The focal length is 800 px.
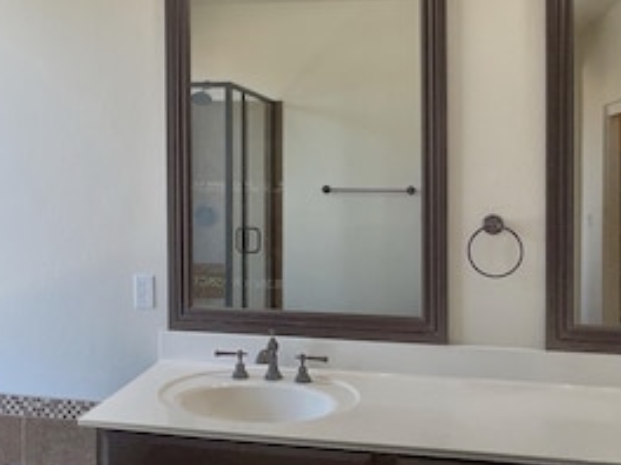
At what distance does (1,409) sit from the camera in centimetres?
275

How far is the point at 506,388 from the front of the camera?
229 cm

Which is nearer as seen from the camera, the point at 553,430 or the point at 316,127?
the point at 553,430

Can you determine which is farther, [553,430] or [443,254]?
[443,254]

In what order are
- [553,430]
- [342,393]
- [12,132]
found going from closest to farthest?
[553,430], [342,393], [12,132]

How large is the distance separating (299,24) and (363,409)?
120 cm

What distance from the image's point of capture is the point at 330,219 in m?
2.48

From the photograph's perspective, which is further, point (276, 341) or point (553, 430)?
point (276, 341)

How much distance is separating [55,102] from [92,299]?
0.67 m

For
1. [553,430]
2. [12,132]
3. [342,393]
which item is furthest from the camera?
[12,132]

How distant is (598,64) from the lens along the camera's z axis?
2.33 m

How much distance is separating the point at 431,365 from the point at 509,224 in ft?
1.58

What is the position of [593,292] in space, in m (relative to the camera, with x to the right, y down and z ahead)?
(0.83, 0.18, 2.33)

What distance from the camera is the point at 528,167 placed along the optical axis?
2379 millimetres

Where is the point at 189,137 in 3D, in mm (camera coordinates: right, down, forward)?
(-388, -298, 2587)

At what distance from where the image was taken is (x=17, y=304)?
2.74m

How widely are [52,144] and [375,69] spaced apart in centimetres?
110

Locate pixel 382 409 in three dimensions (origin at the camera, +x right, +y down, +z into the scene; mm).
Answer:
(191, 477, 2101)

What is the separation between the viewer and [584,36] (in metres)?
2.34

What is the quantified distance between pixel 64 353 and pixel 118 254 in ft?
1.30

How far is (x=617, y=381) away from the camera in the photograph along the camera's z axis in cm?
229

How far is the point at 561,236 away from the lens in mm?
2343

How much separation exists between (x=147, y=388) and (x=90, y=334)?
1.59 feet
